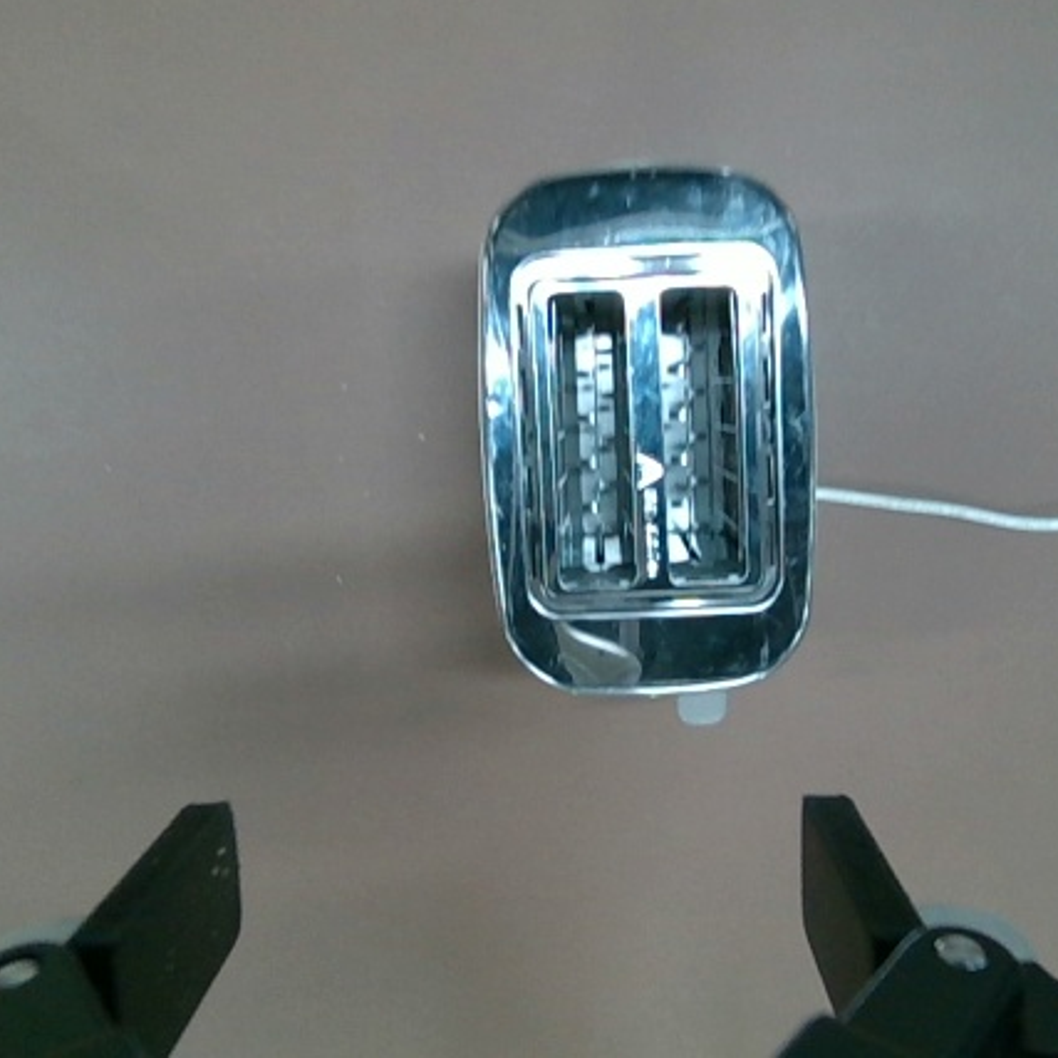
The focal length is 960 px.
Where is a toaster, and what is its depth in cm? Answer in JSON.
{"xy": [645, 437], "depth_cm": 45.1}
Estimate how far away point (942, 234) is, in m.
0.613
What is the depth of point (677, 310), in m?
0.477
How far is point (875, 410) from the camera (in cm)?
62.3
